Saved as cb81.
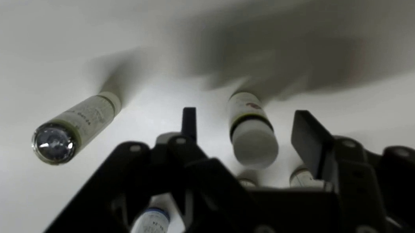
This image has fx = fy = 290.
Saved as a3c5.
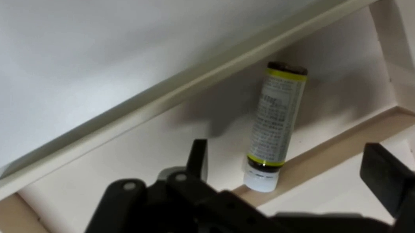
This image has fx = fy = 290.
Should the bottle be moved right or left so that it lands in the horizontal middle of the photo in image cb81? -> right
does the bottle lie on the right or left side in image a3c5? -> right
